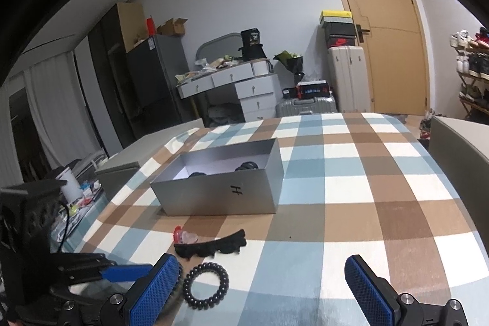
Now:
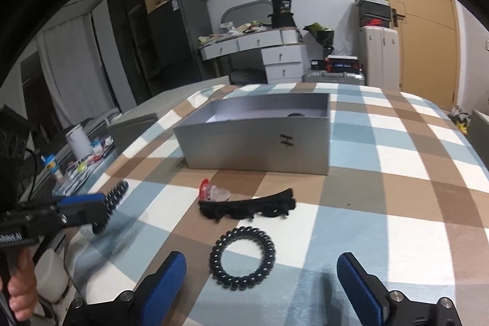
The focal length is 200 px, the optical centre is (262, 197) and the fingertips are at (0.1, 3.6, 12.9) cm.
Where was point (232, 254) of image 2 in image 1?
[199, 283]
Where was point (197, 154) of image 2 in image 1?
[171, 204]
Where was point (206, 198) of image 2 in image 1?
[179, 241]
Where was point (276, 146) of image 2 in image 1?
[230, 195]
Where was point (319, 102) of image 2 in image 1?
[267, 149]
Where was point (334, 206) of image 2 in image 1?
[278, 240]
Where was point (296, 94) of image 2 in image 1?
[251, 142]
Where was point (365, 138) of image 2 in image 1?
[316, 171]
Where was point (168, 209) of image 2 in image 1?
[151, 251]
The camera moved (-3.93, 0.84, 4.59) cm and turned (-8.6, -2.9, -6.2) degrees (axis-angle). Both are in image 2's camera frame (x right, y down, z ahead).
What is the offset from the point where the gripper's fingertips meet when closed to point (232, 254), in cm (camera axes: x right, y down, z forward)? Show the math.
Same point in image 1: (199, 283)
Lens distortion: too large to triangulate
Depth ≈ 15.2 cm
Right of the camera ≈ -2.4 cm
Down from the camera ≈ 4.5 cm
From the fingertips = (right, down, depth) - fingertips = (-2.4, 4.5, 15.2) - (0.1, 3.6, 12.9) = (-2.5, 0.9, 2.3) cm
Between the fingers? no
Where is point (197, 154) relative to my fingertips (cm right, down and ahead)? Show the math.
Same point in image 1: (171, 204)
Lens distortion: too large to triangulate
Depth ≈ 23.6 cm
Right of the camera ≈ -8.2 cm
Down from the camera ≈ -5.4 cm
From the fingertips = (right, down, depth) - fingertips = (-8.2, -5.4, 23.6) - (0.1, 3.6, 12.9) = (-8.3, -9.0, 10.7) cm
Between the fingers? no
